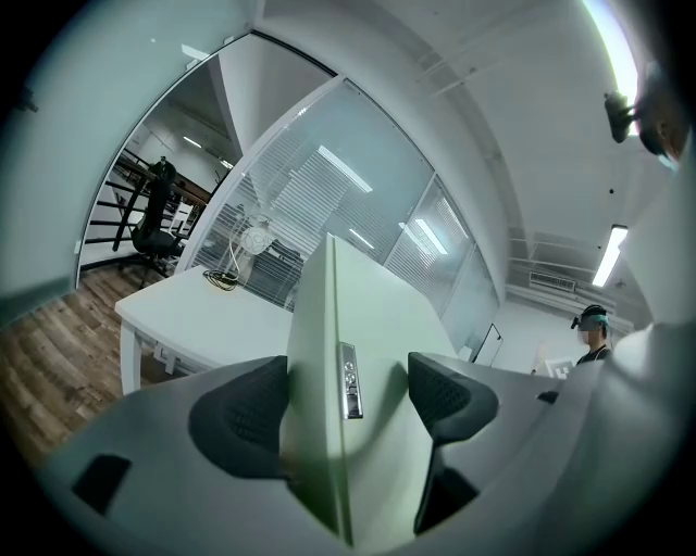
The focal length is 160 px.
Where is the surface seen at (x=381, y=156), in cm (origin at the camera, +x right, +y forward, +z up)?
(22.1, 96.3, 83.5)

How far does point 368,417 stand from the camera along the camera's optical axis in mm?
62

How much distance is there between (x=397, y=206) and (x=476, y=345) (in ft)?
9.656

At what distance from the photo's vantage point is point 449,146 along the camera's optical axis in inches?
47.37

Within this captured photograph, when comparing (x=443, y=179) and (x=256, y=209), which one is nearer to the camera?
(x=256, y=209)

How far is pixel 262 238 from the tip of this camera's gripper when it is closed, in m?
0.707

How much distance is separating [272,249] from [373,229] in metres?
0.639

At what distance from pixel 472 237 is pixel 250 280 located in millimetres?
2177

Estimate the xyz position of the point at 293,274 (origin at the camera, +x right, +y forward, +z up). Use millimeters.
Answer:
(-316, 902, 23)

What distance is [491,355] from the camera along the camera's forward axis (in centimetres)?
228.6

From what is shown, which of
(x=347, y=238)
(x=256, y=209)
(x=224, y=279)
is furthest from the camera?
(x=347, y=238)

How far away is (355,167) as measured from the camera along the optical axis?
91.2 centimetres

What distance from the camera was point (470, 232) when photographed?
1576 mm

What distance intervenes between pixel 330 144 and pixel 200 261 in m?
0.970

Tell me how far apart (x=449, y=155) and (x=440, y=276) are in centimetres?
120.0

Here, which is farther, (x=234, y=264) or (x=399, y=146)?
(x=399, y=146)

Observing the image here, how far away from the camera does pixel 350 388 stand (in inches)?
2.58

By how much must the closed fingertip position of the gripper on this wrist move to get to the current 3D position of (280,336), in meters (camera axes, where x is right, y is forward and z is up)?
(-0.275, 0.480, -0.172)

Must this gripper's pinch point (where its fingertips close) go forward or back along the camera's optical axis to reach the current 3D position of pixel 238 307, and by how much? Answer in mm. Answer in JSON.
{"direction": "forward", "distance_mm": 468}

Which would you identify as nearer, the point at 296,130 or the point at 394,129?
the point at 296,130

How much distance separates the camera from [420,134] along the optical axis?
1.049m

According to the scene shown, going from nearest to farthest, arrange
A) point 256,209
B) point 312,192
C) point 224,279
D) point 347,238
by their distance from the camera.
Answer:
point 224,279 < point 256,209 < point 312,192 < point 347,238

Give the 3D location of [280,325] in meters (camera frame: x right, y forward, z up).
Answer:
(-0.300, 0.671, -0.206)

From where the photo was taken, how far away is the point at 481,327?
2291mm

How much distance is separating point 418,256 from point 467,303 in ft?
3.967

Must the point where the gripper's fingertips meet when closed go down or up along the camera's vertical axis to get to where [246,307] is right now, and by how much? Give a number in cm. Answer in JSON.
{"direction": "down", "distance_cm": 7.2}

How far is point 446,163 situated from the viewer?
4.000ft
